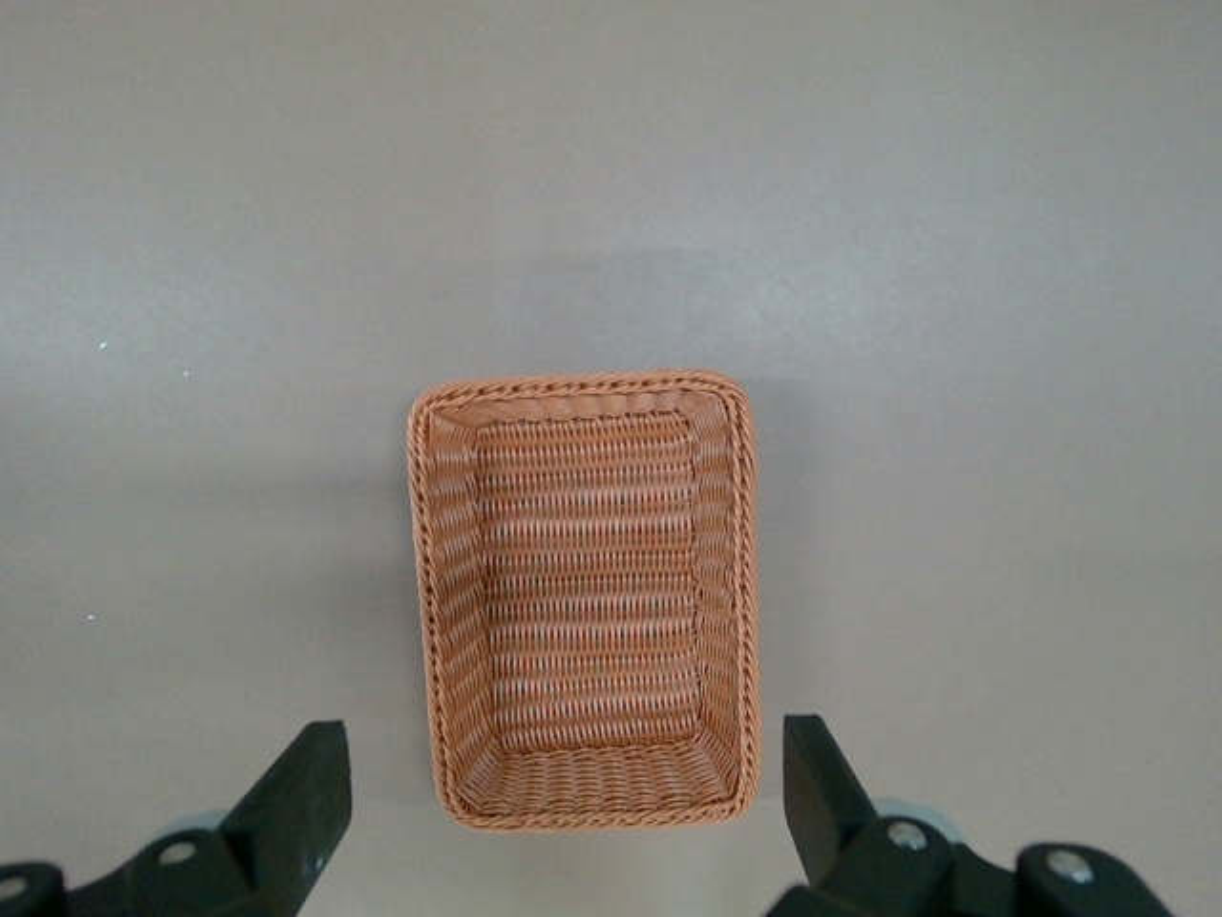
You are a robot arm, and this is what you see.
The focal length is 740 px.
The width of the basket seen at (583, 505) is 24.1 cm.
